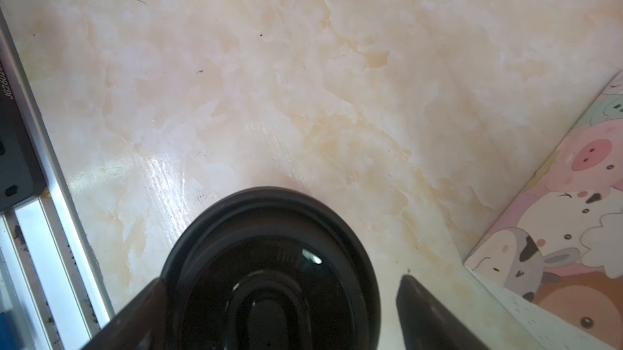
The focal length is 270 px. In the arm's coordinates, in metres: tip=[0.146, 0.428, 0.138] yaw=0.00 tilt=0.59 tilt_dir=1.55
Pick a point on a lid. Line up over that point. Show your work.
Lid: at (268, 273)
Spot straight below the gripper: (278, 291)
Offset right in the picture: about -0.004 m
Offset up in the picture: about 0.006 m
Picture right, in the arm's axes = (cos(yaw), sin(yaw)) = (cos(0.00), sin(0.00)) = (1.000, 0.000)
Picture up, in the arm's axes = (-sin(yaw), cos(yaw)) = (0.000, 1.000)
Move = offset right * picture right + offset up * picture up = -0.004 * (1.000, 0.000) + 0.006 * (0.000, 1.000) = (-0.004, 0.006) m
Target = tip + move = (0.146, 0.428) + (-0.004, 0.006) = (0.142, 0.434) m
Distance to move = sqrt((-0.004)^2 + 0.006^2) = 0.007 m
Lined up already (within 0.02 m)? 0.007 < 0.02, so yes
